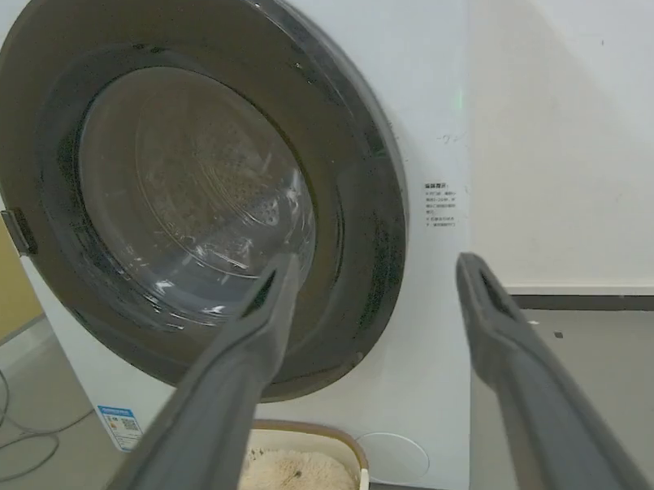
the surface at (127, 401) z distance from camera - 670 mm.
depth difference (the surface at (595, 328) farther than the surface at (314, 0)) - 528 mm.
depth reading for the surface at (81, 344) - 636 mm.
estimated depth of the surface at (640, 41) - 669 mm.
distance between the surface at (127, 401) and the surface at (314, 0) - 647 mm.
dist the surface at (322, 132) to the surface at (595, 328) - 868 mm.
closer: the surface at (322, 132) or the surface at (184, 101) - The surface at (322, 132).
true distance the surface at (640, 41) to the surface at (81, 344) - 1097 mm.
